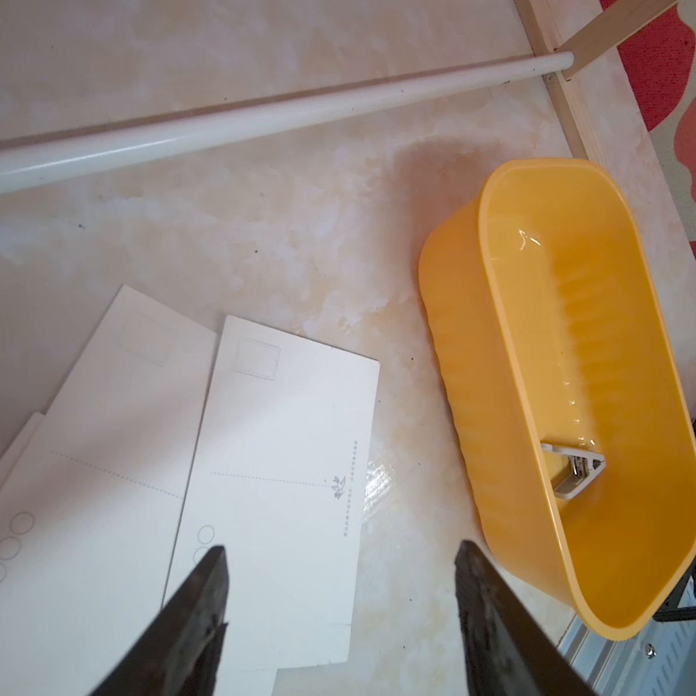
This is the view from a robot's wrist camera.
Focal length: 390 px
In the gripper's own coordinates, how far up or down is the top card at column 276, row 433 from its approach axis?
Down: 1.5 inches.
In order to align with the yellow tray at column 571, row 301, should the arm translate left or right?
Right.
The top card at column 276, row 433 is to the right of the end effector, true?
No.
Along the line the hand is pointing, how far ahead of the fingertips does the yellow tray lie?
8.8 inches.
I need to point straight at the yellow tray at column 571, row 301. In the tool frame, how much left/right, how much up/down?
Right: 7.3 inches, down: 0.9 inches.
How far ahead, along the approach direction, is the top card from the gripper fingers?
3.6 inches.
